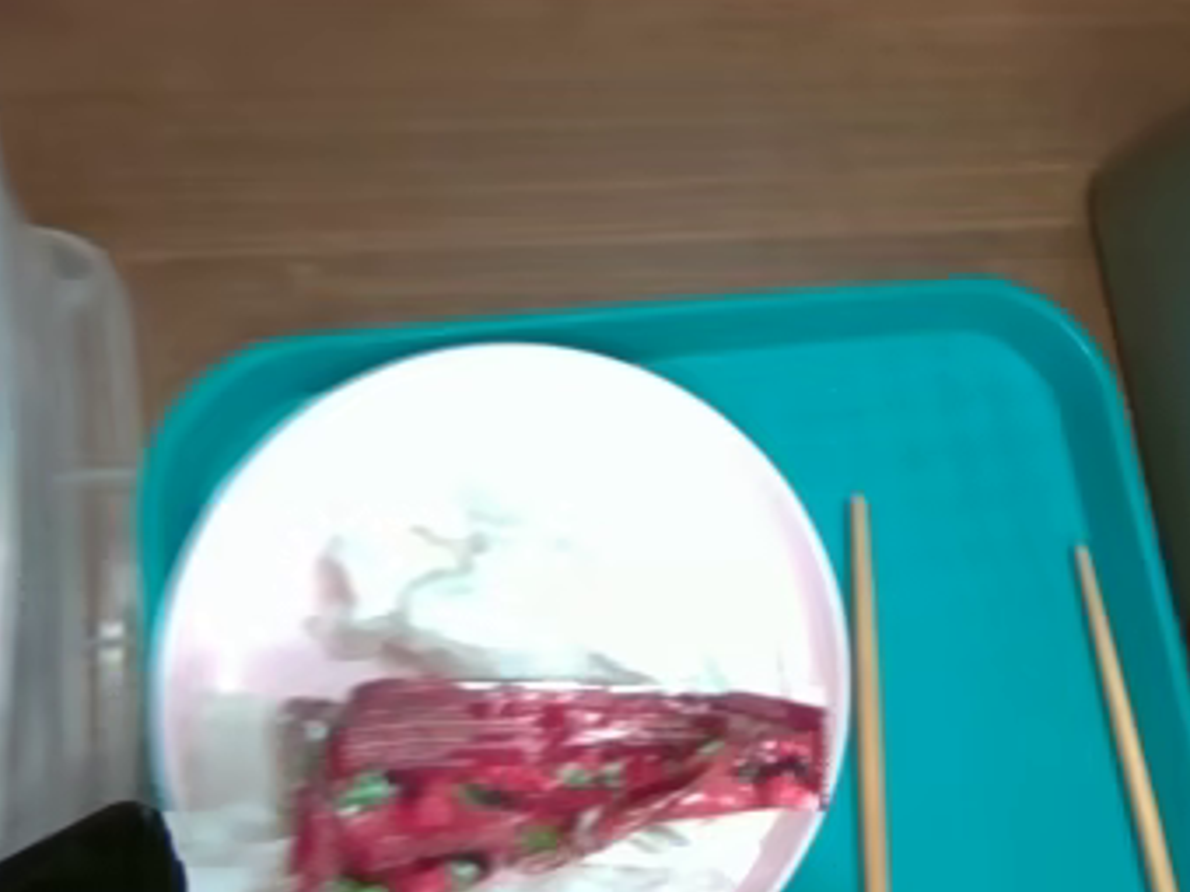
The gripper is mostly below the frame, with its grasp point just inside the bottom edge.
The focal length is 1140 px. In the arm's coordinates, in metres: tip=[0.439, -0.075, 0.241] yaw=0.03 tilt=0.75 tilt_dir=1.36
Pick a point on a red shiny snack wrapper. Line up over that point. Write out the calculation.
Red shiny snack wrapper: pixel (481, 778)
Going straight down, the gripper lands at: (550, 809)
Offset right in the image ≈ -0.018 m
Offset up in the image ≈ 0.008 m
Image right, in the arm's axes = (cos(yaw), sin(yaw)) = (cos(0.03), sin(0.03)) = (1.000, 0.030)
Image up, in the arm's axes = (-sin(yaw), cos(yaw)) = (-0.030, 1.000)
Move = offset right · image right + offset up · image up = -0.018 · (1.000, 0.030) + 0.008 · (-0.030, 1.000) = (-0.018, 0.007) m
Target = tip + move = (0.439, -0.075) + (-0.018, 0.007) = (0.421, -0.068) m
Distance to move = √((-0.018)² + 0.007²) = 0.019 m
Lined up before moving (within 0.02 m)? 0.019 < 0.02, so yes
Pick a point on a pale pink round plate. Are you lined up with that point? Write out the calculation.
Pale pink round plate: pixel (526, 428)
Going straight down, the gripper lands at: (550, 809)
Offset right in the image ≈ -0.010 m
Offset up in the image ≈ 0.108 m
Image right, in the arm's axes = (cos(yaw), sin(yaw)) = (cos(0.03), sin(0.03)) = (1.000, 0.030)
Image up, in the arm's axes = (-sin(yaw), cos(yaw)) = (-0.030, 1.000)
Move = offset right · image right + offset up · image up = -0.010 · (1.000, 0.030) + 0.108 · (-0.030, 1.000) = (-0.013, 0.108) m
Target = tip + move = (0.439, -0.075) + (-0.013, 0.108) = (0.426, 0.033) m
Distance to move = √((-0.013)² + 0.108²) = 0.109 m
Lined up (within 0.02 m)? 0.109 ≥ 0.02, so no
